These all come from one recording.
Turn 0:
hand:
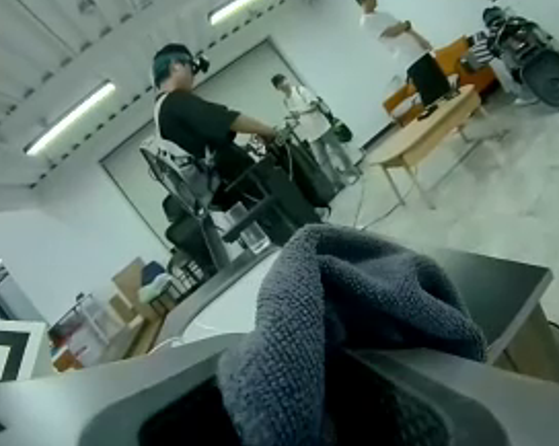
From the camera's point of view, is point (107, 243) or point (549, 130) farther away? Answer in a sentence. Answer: That's point (107, 243).
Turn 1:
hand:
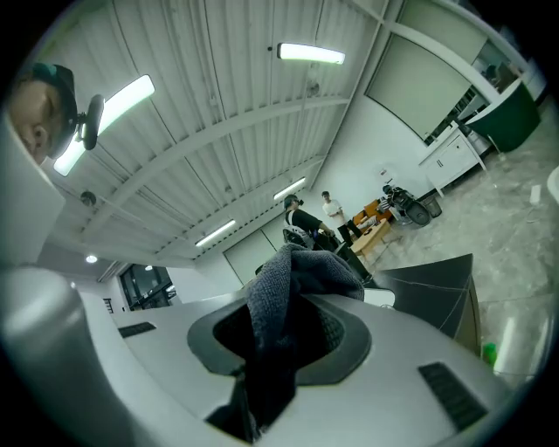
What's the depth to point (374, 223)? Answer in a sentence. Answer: Its depth is about 2.90m.
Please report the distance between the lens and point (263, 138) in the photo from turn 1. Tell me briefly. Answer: About 2.18m from the camera.
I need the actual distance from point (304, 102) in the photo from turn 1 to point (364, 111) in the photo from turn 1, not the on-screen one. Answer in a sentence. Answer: The distance is about 1.72m.
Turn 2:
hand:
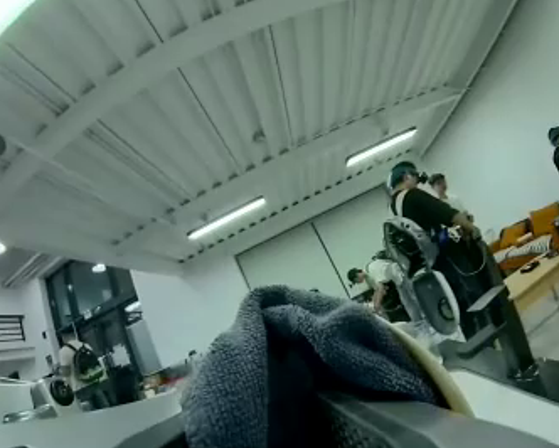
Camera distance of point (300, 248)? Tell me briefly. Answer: Depth: 4.75m.
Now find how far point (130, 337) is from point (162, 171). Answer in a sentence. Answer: It comes to 4.10m.
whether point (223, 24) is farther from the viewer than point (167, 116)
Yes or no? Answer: No
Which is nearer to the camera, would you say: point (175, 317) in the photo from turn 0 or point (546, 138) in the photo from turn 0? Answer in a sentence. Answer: The closer one is point (175, 317) in the photo from turn 0.
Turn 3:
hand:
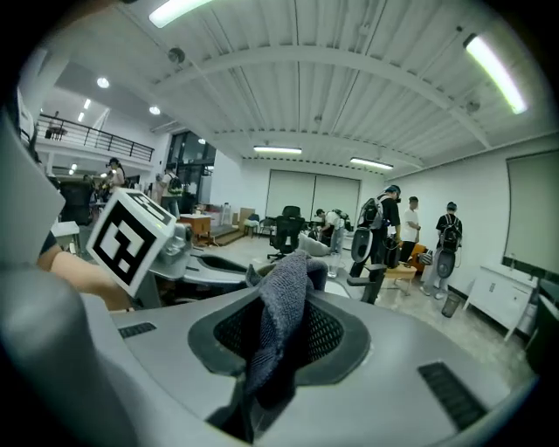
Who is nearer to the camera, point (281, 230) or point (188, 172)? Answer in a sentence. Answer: Point (281, 230) is nearer the lens.
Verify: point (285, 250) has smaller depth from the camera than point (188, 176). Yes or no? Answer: Yes
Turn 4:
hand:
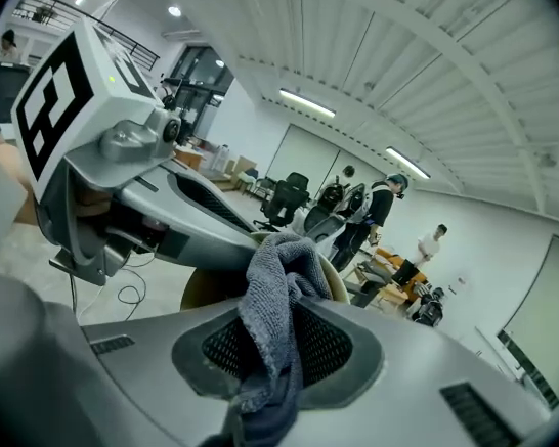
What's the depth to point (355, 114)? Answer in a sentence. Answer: The depth is 2.58m.
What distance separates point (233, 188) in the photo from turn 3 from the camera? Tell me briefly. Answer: Approximately 4.75m.
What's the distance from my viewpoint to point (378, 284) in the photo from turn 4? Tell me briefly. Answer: Maybe 0.42m.
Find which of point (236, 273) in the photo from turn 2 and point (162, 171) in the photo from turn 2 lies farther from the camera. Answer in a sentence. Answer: Point (236, 273) in the photo from turn 2 is deeper.
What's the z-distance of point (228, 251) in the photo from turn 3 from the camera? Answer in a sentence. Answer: I'd say 2.96m.
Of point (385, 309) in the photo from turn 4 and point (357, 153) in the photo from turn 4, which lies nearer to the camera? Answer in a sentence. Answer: That's point (385, 309) in the photo from turn 4.
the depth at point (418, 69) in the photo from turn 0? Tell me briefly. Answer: Depth: 2.28m.
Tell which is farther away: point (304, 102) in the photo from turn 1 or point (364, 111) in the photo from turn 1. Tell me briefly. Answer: Looks like point (364, 111) in the photo from turn 1.
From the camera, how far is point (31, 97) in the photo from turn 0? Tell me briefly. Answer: 2.44m from the camera.
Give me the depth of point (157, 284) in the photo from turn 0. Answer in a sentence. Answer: Its depth is about 4.10m.
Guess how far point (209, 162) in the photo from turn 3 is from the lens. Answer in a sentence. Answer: It's roughly 4.86m from the lens.
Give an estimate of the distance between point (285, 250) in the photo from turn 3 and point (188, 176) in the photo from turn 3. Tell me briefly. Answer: About 5.64m apart.
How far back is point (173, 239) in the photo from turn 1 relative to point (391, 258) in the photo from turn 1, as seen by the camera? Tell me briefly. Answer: Just about 1.08m.
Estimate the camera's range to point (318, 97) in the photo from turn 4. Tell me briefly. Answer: Maybe 2.61m.
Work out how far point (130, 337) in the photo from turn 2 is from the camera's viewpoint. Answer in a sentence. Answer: I'd estimate 4.62m.
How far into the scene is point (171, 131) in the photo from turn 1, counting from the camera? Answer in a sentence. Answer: Point (171, 131) in the photo from turn 1 sits about 1.12m away.
